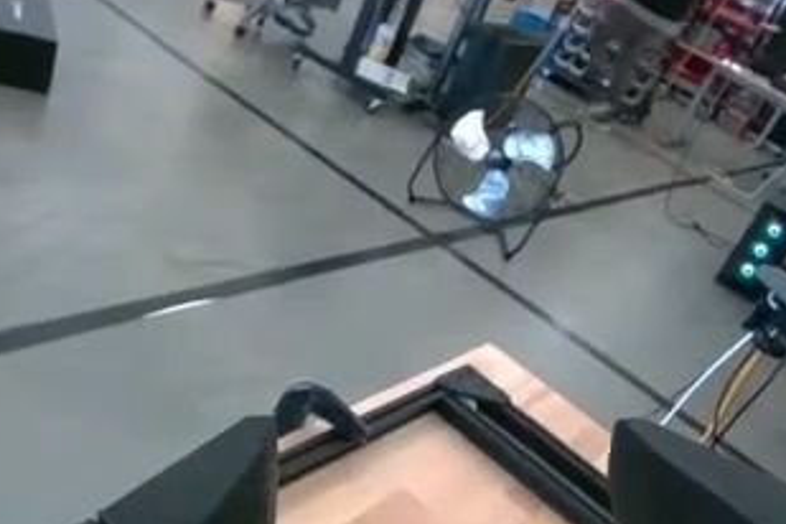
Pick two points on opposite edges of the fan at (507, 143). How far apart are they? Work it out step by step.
True span ≈ 59.2 cm
Edge pixels: (466, 215), (531, 103)
Apparent span = √((531 − 466)² + (215 − 103)²) = 129 px
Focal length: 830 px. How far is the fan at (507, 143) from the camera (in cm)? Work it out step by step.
Distance = focal length × true span ÷ apparent span = 830 × 59.2 ÷ 129 = 380.9 cm
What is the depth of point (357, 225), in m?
3.159
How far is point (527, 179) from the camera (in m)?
3.556
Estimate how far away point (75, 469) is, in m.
1.700
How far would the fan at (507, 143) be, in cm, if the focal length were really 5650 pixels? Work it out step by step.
Distance = focal length × true span ÷ apparent span = 5650 × 59.2 ÷ 129 = 2592.9 cm
